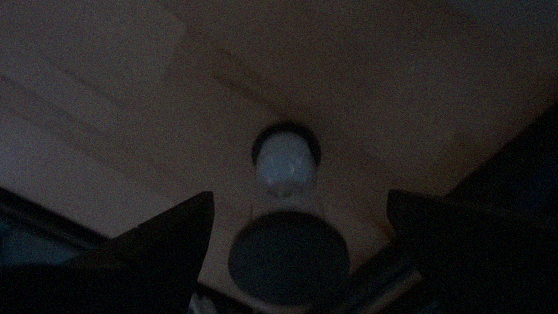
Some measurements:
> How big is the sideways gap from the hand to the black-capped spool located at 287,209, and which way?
left 7 millimeters
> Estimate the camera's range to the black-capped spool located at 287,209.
104 millimeters
